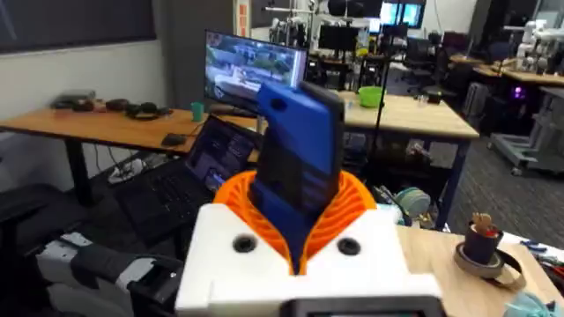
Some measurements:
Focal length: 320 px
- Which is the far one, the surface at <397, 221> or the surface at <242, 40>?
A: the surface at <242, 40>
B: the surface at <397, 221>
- A
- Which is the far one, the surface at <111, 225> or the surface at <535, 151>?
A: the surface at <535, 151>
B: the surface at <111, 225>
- A
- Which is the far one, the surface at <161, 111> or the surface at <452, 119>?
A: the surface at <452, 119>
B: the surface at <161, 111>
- A
